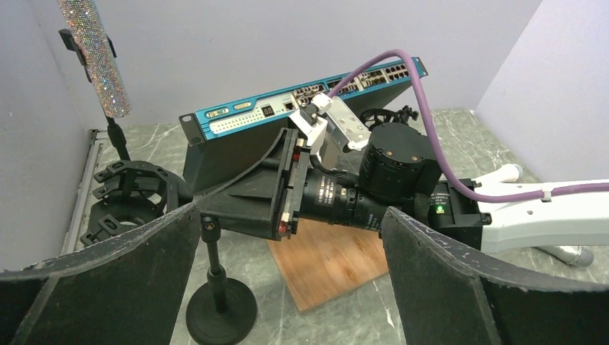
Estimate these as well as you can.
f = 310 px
Prompt: Spatially speaking, is the gripper on the right-hand side of the glittery microphone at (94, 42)? Answer yes or no.
Response: yes

Prompt: quick one: does the clip stand at (222, 308) move right or left to get to the glittery microphone?
Response: left

Prompt: From what you can see on screen, is the glittery microphone up or down from the clip stand at (222, 308)?
Response: up

